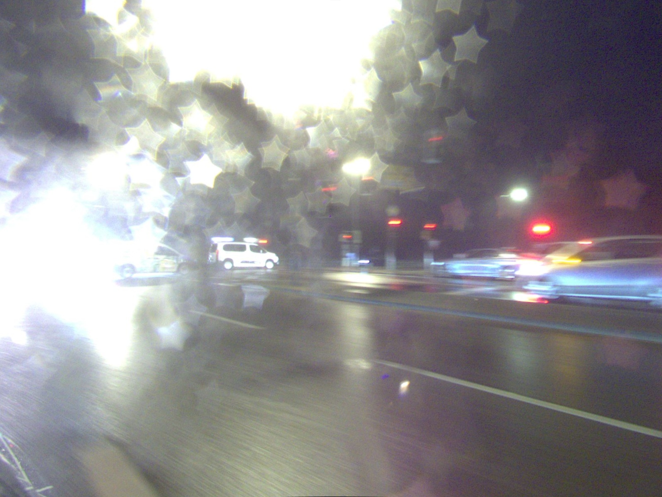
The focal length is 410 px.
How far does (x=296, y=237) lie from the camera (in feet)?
46.2

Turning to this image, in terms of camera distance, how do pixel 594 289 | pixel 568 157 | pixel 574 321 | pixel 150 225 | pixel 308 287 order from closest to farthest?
pixel 574 321 < pixel 594 289 < pixel 308 287 < pixel 568 157 < pixel 150 225

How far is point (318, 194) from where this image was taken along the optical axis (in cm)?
1327

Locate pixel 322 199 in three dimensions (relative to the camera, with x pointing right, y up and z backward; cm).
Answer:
(-27, 149, -1296)

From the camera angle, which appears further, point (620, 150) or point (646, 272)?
point (620, 150)

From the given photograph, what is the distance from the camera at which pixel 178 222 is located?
52860 mm

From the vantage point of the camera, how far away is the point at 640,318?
668 cm

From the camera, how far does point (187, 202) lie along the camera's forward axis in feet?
170

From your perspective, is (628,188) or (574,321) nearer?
(574,321)

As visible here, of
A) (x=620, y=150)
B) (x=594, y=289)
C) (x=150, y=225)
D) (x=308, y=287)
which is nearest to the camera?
(x=594, y=289)

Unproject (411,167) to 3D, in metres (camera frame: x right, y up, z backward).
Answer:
(5.47, 5.34, -27.79)

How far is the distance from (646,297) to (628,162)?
34.4m

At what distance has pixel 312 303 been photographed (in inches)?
409

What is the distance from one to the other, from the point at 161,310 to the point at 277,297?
308 cm

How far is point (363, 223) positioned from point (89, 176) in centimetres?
2542

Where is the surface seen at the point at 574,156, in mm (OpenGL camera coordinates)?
(19448, 7085, -32540)

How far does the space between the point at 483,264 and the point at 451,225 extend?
12.5 meters

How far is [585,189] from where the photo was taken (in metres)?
31.5

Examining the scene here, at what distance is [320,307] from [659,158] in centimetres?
3098

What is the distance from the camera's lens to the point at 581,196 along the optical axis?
105ft

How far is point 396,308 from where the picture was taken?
9194 millimetres

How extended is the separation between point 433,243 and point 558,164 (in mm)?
12507
